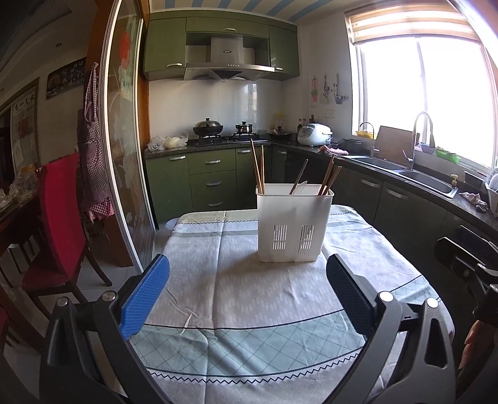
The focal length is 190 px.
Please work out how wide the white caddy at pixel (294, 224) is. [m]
Just about 0.137 m.
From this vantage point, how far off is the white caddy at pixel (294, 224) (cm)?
Roughly 35.7 cm from the viewpoint.
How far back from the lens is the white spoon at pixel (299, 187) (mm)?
Around 387 mm.
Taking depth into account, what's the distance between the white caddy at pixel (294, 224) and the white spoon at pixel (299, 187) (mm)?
Straight line: 81 mm.
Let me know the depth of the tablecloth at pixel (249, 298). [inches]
Estimated at 12.3 in.
